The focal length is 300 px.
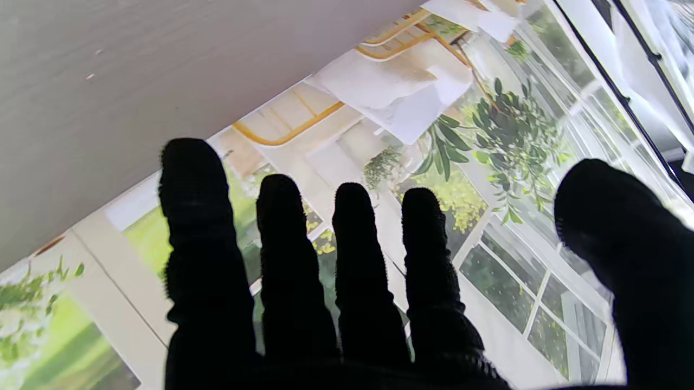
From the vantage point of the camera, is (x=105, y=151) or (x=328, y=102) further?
(x=328, y=102)

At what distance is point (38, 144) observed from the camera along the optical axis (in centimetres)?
22.7

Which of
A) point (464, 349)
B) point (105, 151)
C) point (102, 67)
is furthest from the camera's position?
point (105, 151)

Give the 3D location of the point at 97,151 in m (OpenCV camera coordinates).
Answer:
(-0.255, -0.041, 0.292)

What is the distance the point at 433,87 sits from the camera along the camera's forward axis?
0.633m

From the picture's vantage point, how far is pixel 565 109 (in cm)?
94.4

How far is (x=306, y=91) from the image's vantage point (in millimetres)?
538

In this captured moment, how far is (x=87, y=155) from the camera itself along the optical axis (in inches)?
11.28

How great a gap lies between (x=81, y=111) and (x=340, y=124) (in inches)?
14.56

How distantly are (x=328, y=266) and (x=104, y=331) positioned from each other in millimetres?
314

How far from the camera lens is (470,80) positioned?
718mm

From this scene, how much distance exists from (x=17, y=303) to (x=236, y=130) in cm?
37.1

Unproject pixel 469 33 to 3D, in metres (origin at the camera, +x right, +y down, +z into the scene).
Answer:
(0.305, -0.418, 0.775)

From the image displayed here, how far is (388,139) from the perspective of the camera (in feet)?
1.840

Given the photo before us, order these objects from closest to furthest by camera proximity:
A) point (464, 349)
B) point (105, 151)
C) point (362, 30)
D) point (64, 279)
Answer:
point (464, 349)
point (105, 151)
point (64, 279)
point (362, 30)

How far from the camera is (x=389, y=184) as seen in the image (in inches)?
21.28

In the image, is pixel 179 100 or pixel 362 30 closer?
pixel 179 100

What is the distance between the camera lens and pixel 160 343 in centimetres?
40.0

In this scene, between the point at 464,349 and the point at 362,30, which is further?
the point at 362,30

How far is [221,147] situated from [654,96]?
216.6cm

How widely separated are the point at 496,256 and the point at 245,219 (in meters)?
0.485

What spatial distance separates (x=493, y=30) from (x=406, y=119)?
49.9cm

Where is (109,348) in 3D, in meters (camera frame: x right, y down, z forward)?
(-0.324, 0.207, 0.388)
